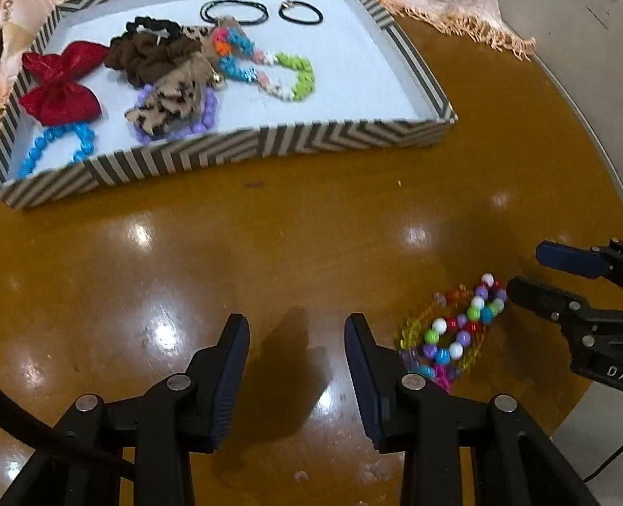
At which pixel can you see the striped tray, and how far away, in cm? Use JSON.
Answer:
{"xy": [246, 149], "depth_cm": 17.8}

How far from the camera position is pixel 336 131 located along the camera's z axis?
18.2 cm

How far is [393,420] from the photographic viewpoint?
7.1cm

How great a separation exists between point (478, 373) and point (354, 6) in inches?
14.63

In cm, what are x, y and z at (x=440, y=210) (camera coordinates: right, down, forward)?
(9.6, -3.1, 21.8)

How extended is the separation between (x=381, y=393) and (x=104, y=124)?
0.233 metres

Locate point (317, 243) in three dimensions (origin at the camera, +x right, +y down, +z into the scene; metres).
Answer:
(0.004, -0.006, 0.189)

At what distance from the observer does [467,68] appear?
29.7 cm

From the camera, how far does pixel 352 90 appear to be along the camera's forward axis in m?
0.232

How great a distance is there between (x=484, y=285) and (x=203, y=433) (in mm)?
198

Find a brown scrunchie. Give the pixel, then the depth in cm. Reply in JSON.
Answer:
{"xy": [149, 51], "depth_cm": 17.6}

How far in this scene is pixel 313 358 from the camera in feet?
0.554

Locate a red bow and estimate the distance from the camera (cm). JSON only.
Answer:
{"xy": [61, 82], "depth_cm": 15.4}

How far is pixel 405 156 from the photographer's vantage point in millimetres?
226

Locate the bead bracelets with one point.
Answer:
[454,328]

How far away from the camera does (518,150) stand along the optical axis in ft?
0.881

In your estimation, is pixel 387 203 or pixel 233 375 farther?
pixel 387 203

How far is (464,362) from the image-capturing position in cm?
17.9

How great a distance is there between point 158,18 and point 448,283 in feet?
1.132

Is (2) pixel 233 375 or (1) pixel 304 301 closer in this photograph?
(2) pixel 233 375

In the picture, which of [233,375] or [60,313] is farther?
[60,313]
